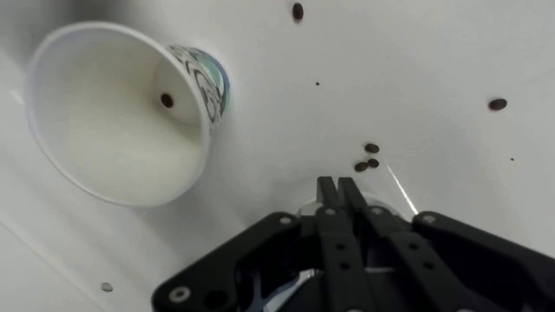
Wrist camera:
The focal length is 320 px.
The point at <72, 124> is 4.0 in above the table.
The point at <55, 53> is 4.3 in above the table.
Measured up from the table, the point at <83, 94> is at 3.9 in.
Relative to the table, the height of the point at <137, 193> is 4.2 in.
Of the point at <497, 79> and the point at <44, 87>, the point at <497, 79> is lower.
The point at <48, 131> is 4.2 in above the table.
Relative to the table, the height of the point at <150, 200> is 4.3 in.
